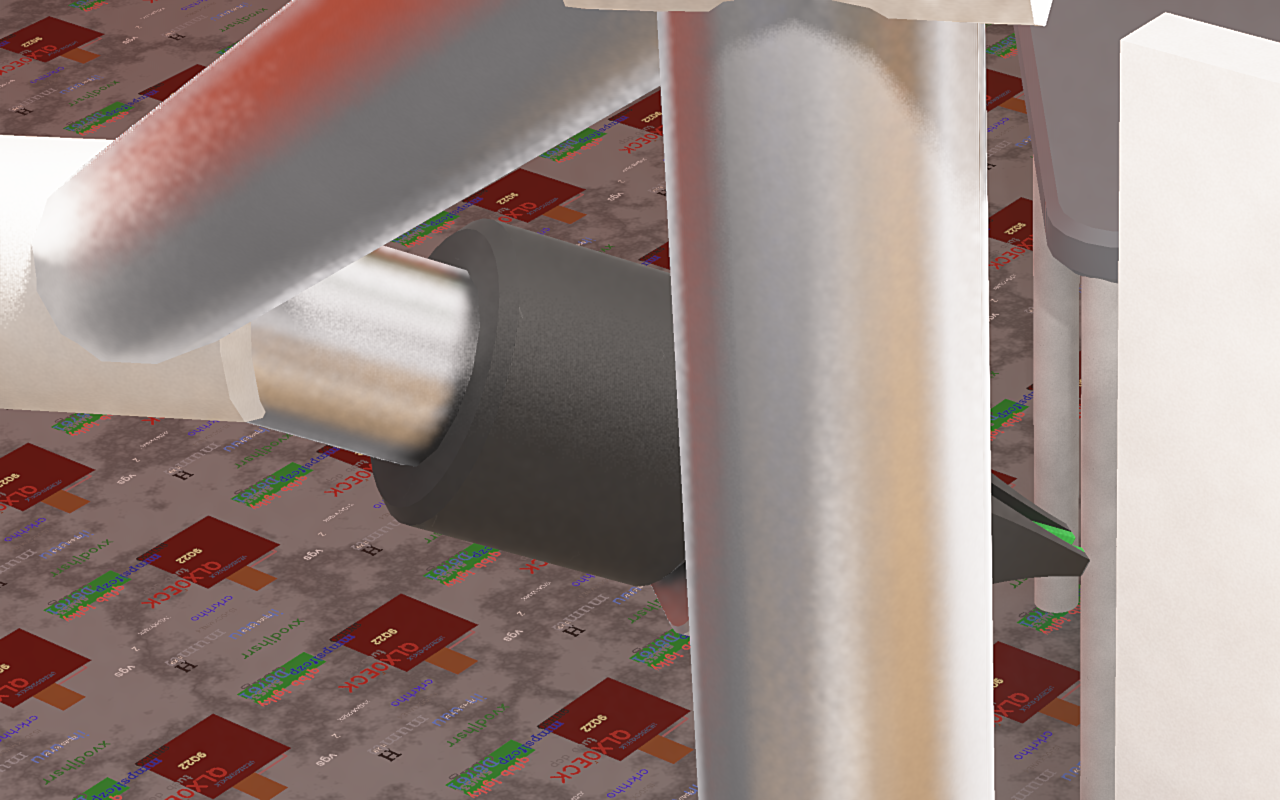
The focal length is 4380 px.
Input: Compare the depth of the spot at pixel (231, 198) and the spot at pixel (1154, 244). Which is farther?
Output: The spot at pixel (1154, 244).
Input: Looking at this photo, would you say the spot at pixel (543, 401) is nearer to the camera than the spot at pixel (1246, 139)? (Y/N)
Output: Y
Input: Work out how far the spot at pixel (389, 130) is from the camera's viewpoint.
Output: I'd say 25.9in.
